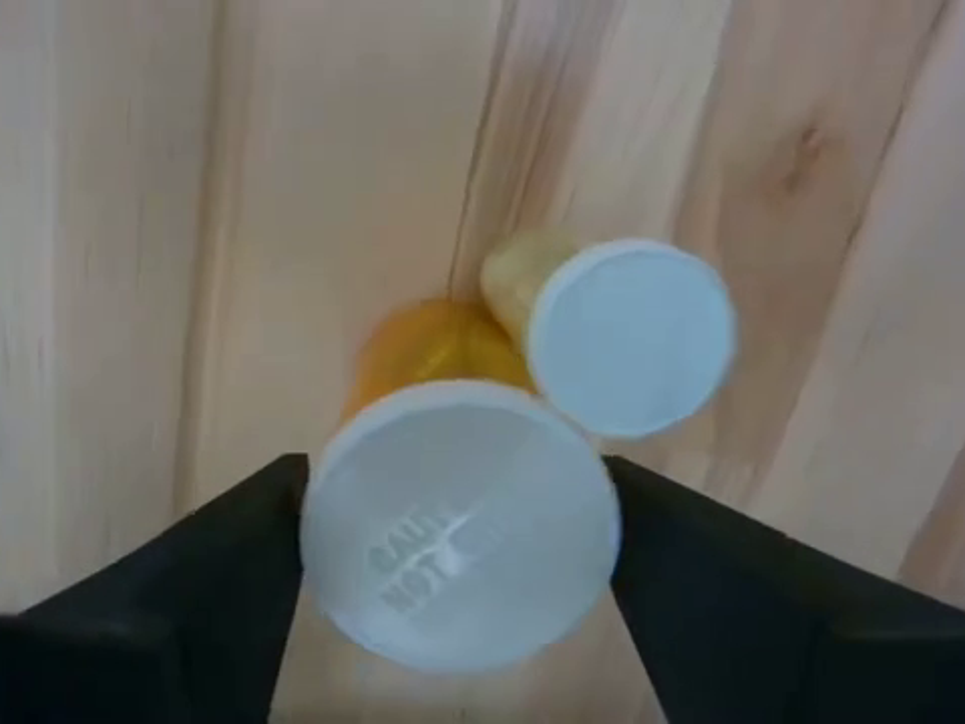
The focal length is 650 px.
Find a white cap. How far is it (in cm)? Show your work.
Pixel: (461, 531)
Opposite edges: (302, 525), (618, 525)
Size in pixels = 618 - 302 = 316 px
True size ~ 4.2 cm
Depth = focal length * true size / size in pixels = 650 * 4.2 / 316 = 8.6 cm
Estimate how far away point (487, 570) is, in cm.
8.8
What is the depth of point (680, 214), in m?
0.135
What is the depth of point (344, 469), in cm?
8.5
